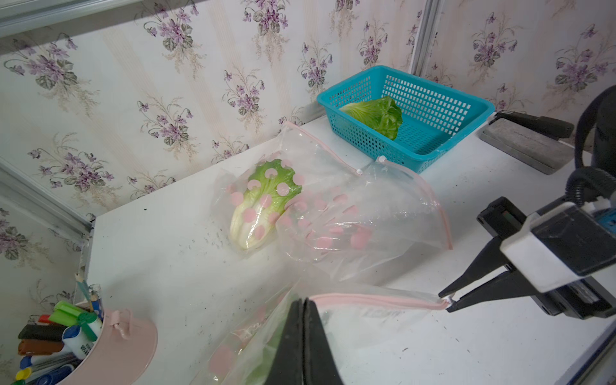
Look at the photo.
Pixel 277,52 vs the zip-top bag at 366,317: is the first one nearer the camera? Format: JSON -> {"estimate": false}
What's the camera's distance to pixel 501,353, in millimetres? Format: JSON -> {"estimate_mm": 305}
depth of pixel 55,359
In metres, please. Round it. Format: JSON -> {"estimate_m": 0.27}
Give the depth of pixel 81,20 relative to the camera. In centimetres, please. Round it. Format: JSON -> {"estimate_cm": 38}
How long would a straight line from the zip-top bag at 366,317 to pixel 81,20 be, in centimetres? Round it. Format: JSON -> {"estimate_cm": 69}
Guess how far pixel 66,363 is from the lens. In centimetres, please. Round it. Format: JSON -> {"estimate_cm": 27}
